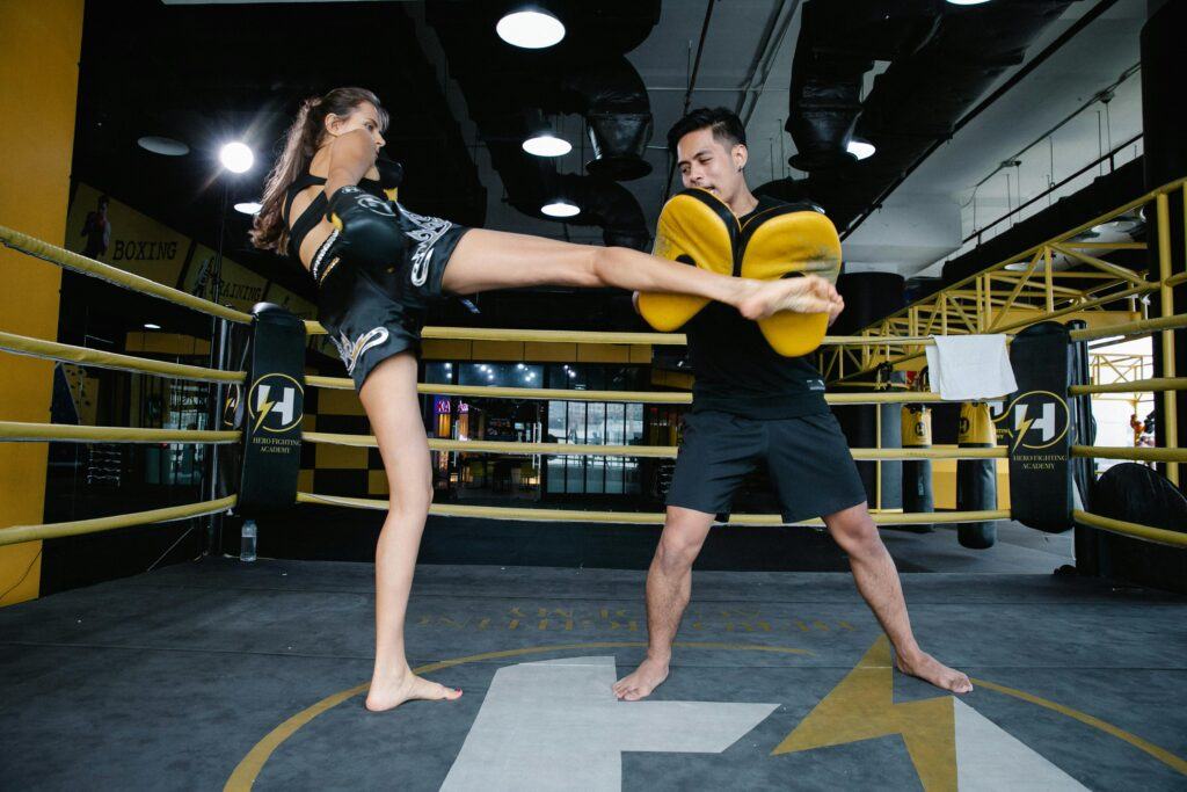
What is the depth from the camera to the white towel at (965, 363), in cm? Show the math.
Edges: (927, 367), (1012, 367)
Real size parallel to the image plane ≈ 31.3 cm
Size in pixels = 1012 - 927 = 85 px
Focal length ≈ 660 px
Depth = focal length × real size / size in pixels = 660 × 31.3 / 85 = 243.0 cm
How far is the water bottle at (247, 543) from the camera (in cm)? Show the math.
Edges: (248, 519), (247, 562)
Real size parallel to the image plane ≈ 16.3 cm
Size in pixels = √((248 - 247)² + (562 - 519)²) = 43 px
Depth = focal length × real size / size in pixels = 660 × 16.3 / 43 = 250.2 cm
